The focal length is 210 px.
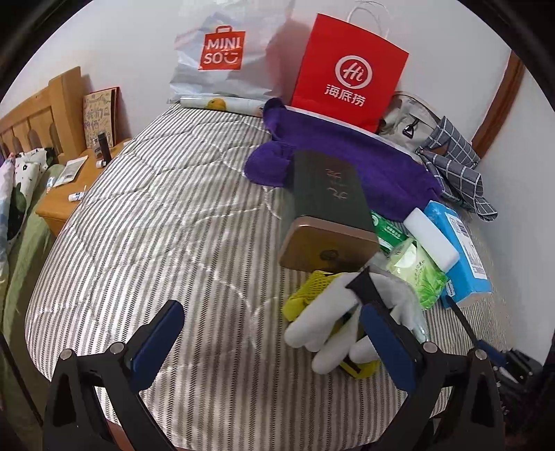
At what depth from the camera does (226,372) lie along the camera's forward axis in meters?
0.141

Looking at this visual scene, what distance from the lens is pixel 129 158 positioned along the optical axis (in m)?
0.253

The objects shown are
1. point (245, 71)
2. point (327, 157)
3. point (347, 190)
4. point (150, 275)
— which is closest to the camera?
point (150, 275)

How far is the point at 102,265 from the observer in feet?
0.521

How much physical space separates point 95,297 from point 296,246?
0.628 ft

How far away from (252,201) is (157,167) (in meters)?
0.146

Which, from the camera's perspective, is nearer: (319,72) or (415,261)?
(415,261)

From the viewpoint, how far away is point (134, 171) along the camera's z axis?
239 mm

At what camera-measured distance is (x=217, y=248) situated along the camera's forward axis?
0.202 metres

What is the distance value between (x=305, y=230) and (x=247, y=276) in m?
0.070

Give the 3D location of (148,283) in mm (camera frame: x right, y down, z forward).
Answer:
(-112, 38, 164)

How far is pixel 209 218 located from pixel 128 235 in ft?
0.301

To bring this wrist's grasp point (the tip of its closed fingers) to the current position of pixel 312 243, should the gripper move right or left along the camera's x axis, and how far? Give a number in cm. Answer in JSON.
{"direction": "right", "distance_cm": 3.1}

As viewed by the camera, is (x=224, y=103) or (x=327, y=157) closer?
(x=327, y=157)

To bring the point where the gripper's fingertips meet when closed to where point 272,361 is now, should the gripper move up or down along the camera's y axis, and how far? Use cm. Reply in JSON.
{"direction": "down", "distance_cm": 6.2}

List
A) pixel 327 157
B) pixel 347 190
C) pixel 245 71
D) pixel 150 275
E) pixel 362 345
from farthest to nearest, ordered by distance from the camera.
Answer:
pixel 245 71 → pixel 327 157 → pixel 347 190 → pixel 150 275 → pixel 362 345

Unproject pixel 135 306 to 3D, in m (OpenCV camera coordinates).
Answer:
(-0.119, 0.056, 0.149)

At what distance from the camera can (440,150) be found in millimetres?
411

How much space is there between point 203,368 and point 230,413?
42 mm

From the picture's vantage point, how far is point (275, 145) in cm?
26.5

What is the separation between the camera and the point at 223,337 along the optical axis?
156 mm

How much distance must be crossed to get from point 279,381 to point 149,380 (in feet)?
0.368

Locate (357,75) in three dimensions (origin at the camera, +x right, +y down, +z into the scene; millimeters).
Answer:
(185, -371, 342)

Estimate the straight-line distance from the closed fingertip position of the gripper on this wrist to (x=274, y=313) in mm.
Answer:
54

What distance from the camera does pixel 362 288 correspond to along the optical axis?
150mm

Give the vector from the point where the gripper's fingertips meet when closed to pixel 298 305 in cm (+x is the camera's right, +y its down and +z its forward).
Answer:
(1.9, 1.7, 3.4)

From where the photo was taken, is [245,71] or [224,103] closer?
[245,71]
